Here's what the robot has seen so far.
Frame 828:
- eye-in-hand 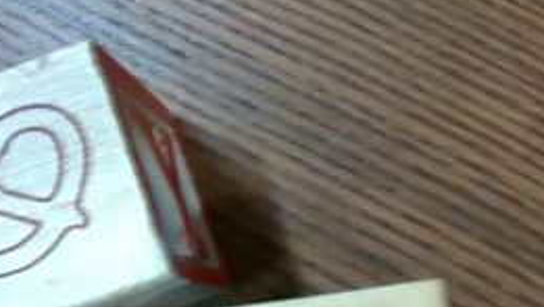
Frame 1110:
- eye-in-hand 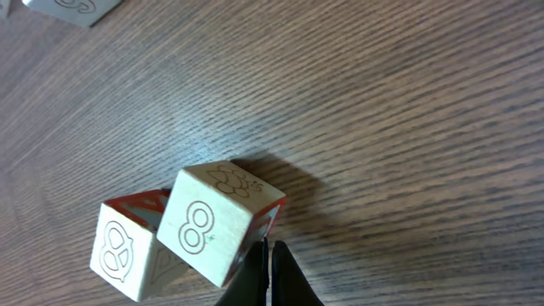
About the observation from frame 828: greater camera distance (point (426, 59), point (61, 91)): Point (426, 59)
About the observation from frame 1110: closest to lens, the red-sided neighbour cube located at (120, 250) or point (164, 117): The red-sided neighbour cube located at (120, 250)
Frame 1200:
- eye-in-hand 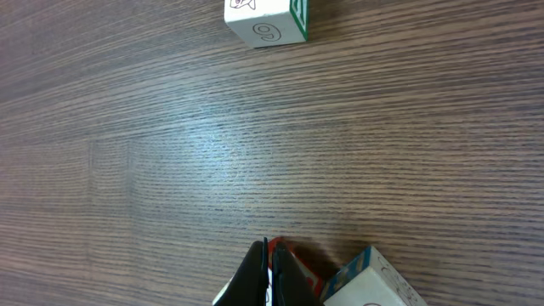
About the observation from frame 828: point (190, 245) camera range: 0.089 metres
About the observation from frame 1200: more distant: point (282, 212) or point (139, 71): Point (139, 71)
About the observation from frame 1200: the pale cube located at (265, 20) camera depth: 0.117 metres
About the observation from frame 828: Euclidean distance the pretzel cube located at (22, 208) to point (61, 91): 0.014 metres
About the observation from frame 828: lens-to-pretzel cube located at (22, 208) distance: 0.078 metres
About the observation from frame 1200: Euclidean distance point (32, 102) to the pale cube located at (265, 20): 0.212 metres
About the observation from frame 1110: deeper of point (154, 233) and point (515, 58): Point (154, 233)
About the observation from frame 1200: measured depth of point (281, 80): 0.141 metres
